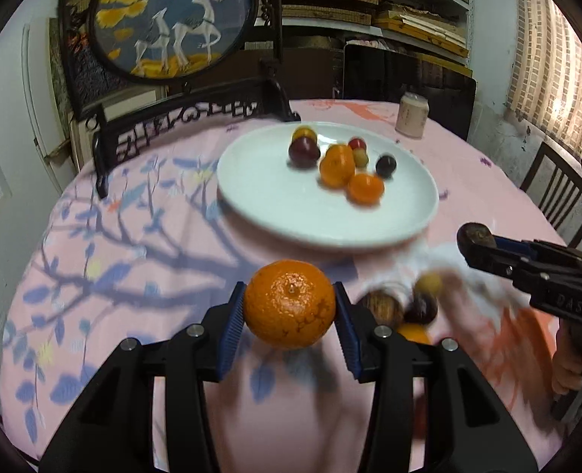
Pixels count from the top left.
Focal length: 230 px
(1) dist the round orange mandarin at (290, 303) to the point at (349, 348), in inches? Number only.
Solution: 1.2
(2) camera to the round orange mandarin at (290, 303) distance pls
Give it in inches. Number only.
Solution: 3.8
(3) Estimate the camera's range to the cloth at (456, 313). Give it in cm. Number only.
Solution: 15.8
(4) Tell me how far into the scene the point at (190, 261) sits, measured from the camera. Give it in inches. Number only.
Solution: 7.6
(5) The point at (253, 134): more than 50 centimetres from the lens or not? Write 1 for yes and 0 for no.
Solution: 0
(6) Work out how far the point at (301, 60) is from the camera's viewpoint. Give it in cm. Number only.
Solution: 87.9
